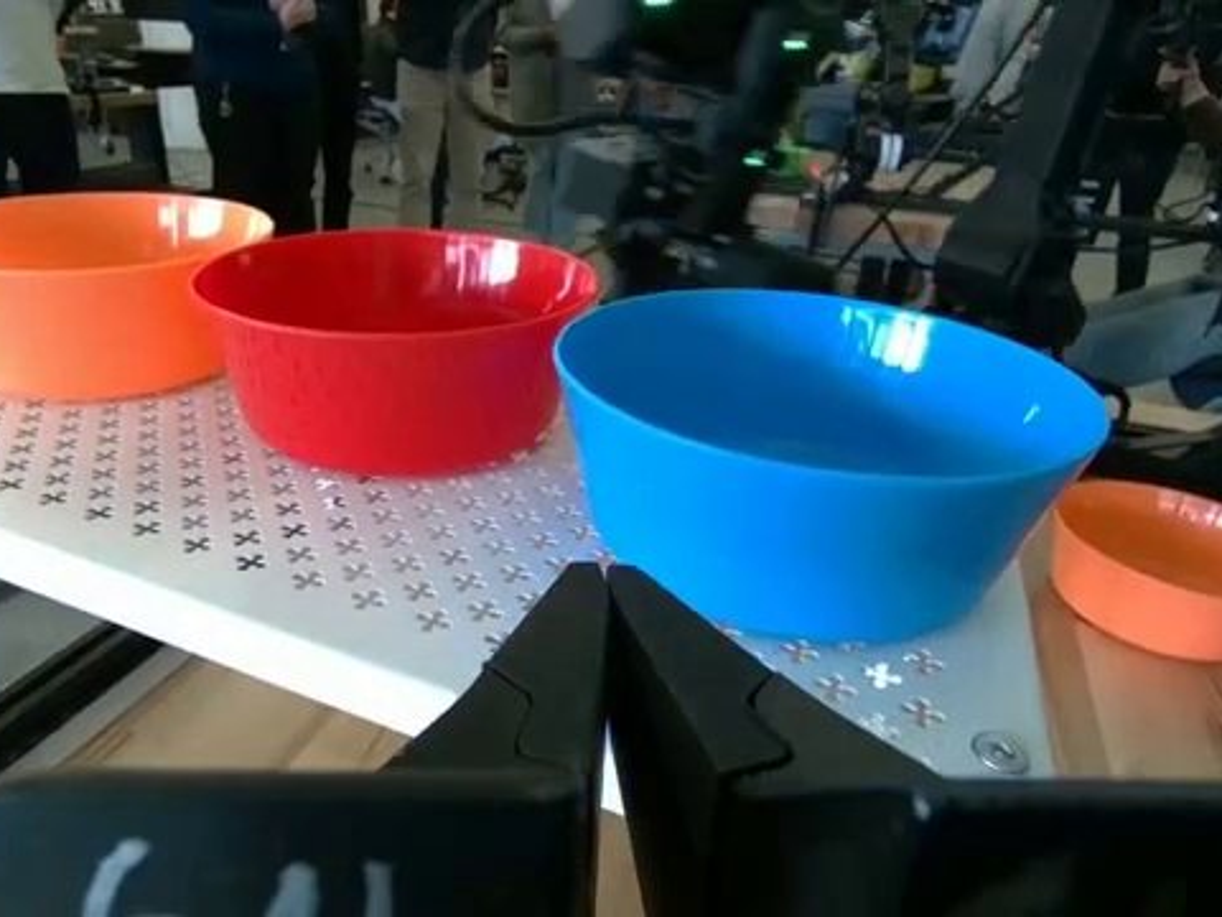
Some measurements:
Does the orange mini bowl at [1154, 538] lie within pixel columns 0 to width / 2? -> no
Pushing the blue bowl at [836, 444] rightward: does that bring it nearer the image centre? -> no
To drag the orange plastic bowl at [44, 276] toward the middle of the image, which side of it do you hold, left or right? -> right
